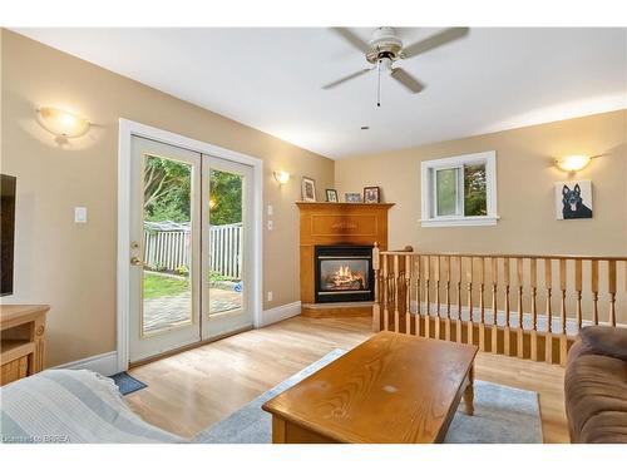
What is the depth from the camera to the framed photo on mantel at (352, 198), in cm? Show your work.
Edge pixels: (344, 197), (362, 197)
Actual size across the line of sight ≈ 29.0 cm
Apparent size = 362 - 344 = 18 px
Focal length ≈ 310 px
Depth = focal length × actual size / apparent size = 310 × 29.0 / 18 = 499.4 cm
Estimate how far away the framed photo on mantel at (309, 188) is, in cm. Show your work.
Edge pixels: (307, 177), (308, 201)
Actual size across the line of sight ≈ 37.6 cm
Apparent size = √((308 - 307)² + (201 - 177)²) = 24 px
Depth = focal length × actual size / apparent size = 310 × 37.6 / 24 = 485.7 cm
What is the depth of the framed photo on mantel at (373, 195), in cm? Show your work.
Edge pixels: (363, 194), (381, 194)
Actual size across the line of sight ≈ 29.0 cm
Apparent size = 381 - 363 = 18 px
Depth = focal length × actual size / apparent size = 310 × 29.0 / 18 = 499.4 cm
